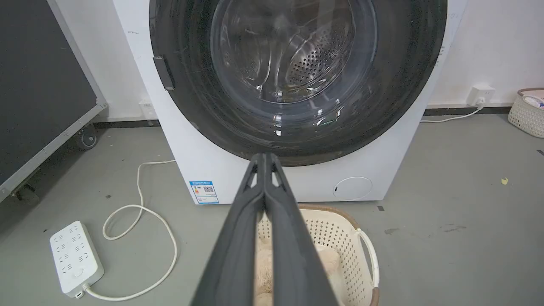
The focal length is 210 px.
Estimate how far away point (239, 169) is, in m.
0.568
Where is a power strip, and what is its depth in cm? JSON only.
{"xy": [80, 269], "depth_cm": 53.9}
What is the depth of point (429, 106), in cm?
101.2
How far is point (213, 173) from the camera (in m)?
0.580
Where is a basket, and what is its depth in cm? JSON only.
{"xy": [337, 233], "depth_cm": 50.2}
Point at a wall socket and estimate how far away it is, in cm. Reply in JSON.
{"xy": [482, 92], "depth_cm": 93.3}
